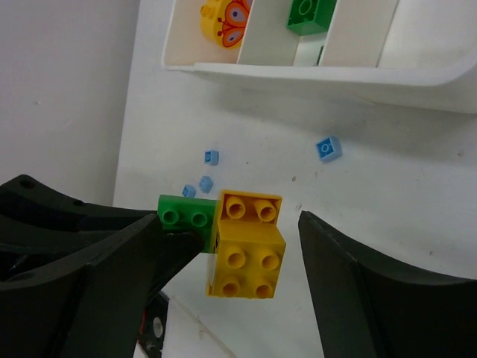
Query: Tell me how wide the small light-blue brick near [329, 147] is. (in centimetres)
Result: 1.8 centimetres
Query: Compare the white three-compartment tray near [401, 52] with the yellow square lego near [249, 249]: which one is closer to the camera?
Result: the yellow square lego
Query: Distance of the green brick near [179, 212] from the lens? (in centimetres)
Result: 16.5 centimetres
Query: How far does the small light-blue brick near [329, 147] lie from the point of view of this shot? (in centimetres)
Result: 23.5 centimetres
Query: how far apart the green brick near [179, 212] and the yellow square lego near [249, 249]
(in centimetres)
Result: 5.0 centimetres
